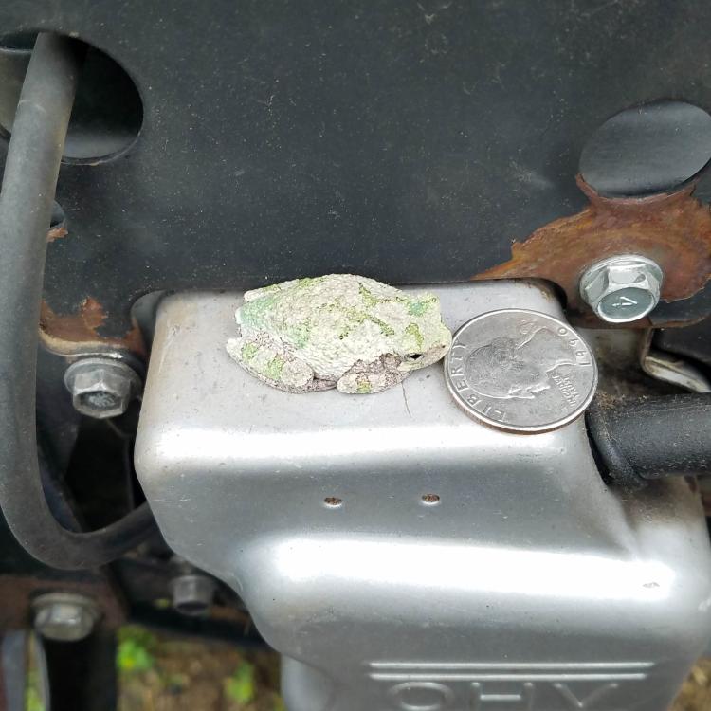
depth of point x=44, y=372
Roughly 221 mm.
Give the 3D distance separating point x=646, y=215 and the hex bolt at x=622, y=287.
I'd say 12 mm.
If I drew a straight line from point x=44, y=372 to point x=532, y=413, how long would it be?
Looks like 91 mm.
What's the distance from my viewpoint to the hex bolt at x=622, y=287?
197 mm.
